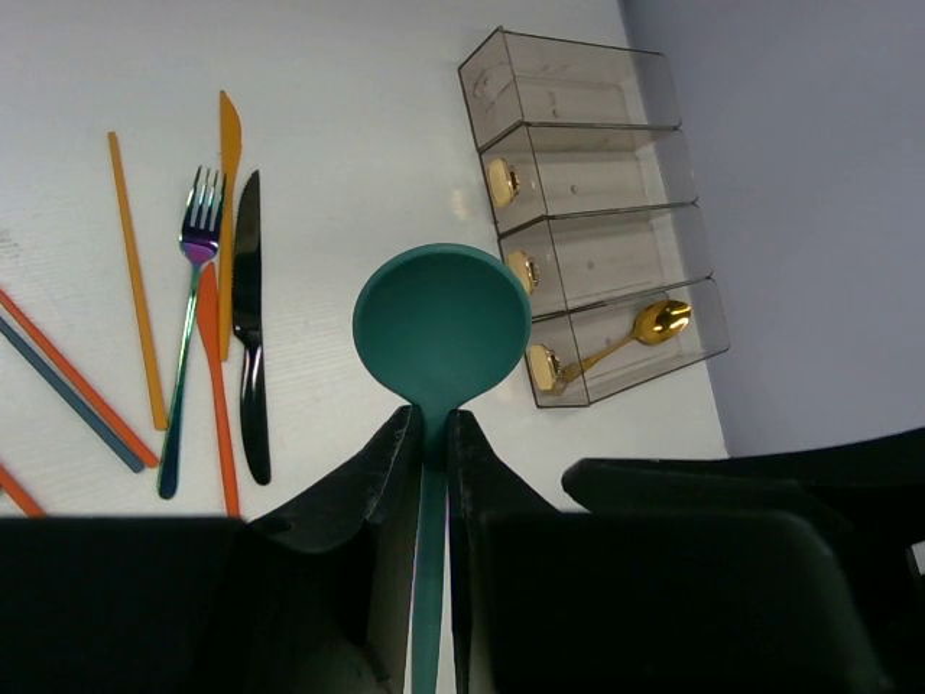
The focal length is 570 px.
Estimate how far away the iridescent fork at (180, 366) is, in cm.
36.9
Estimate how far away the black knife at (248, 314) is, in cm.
38.7
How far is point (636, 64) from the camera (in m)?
0.59
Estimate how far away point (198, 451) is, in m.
0.36
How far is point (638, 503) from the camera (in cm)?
16.0
